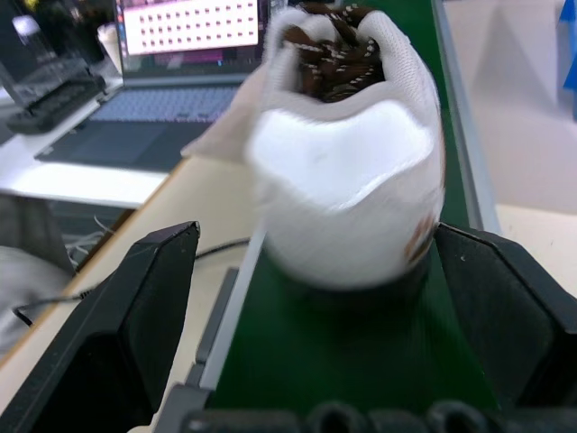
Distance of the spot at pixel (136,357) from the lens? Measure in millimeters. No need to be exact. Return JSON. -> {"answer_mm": 63}
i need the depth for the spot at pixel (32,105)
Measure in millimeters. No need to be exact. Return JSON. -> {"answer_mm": 622}
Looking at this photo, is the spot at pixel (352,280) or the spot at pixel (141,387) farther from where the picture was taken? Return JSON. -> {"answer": "spot at pixel (352,280)"}
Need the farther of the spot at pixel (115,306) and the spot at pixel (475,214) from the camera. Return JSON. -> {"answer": "spot at pixel (475,214)"}
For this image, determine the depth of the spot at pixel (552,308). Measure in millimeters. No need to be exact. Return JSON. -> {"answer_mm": 62}
